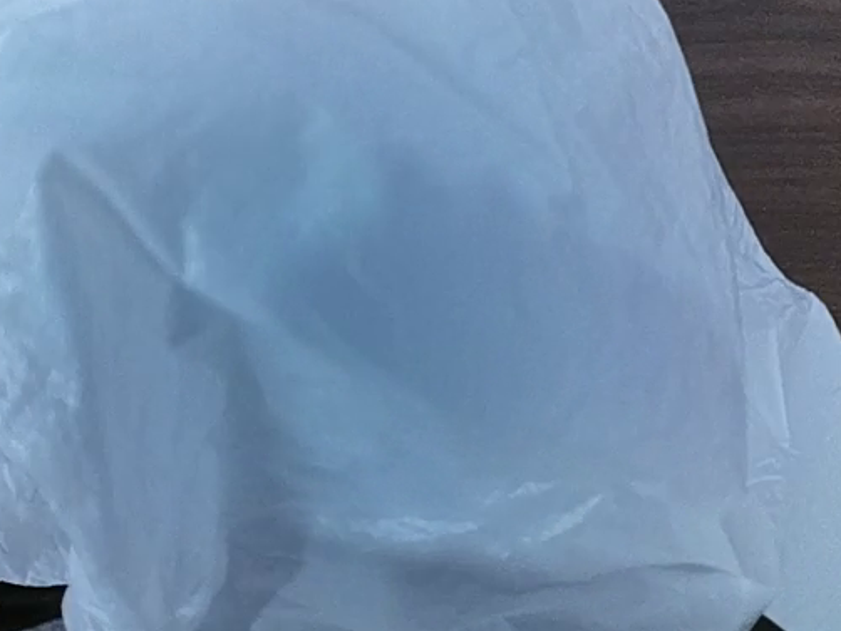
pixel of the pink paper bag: Can't see any pink paper bag
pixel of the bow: Bow not visible
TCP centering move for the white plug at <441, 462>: No white plug visible
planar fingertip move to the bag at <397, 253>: 1.4 cm left, then 3.7 cm up
